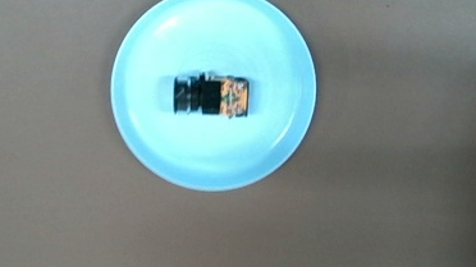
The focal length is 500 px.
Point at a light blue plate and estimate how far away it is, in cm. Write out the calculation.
Position in the image: (214, 30)
Endpoints: (111, 88), (315, 88)
Apparent size = 315 - 111 = 204 px
Physical size ~ 18.5 cm
Distance from the camera = focal length * physical size / apparent size = 500 * 18.5 / 204 = 45.3 cm
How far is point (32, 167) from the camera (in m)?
0.489
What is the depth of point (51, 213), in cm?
50.0
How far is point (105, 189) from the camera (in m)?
0.493
